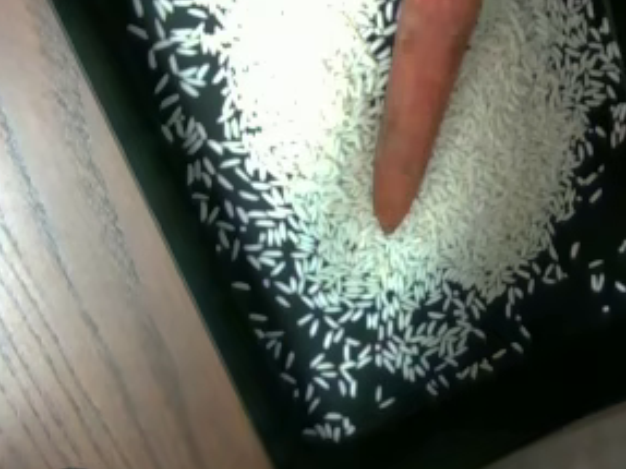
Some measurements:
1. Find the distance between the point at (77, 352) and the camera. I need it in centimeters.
Its depth is about 25.8 centimeters.
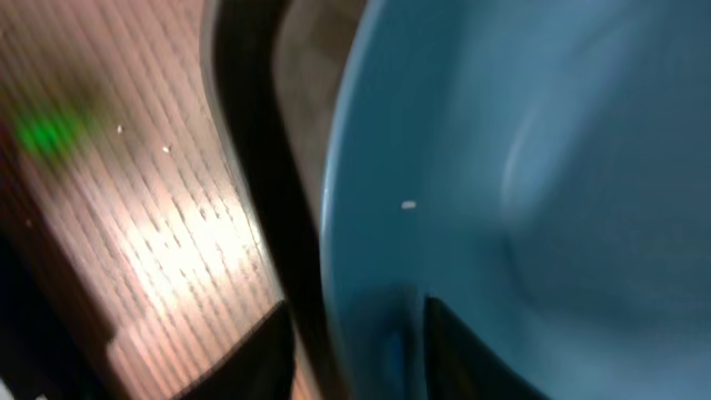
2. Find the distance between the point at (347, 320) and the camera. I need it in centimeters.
Its depth is about 8.1 centimeters.
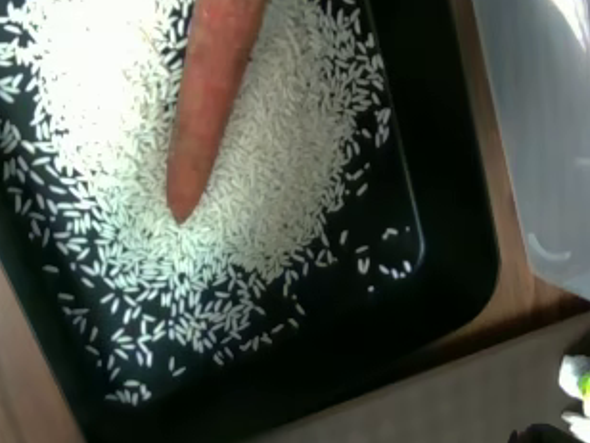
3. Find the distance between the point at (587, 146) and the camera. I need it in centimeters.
Its depth is about 27.4 centimeters.
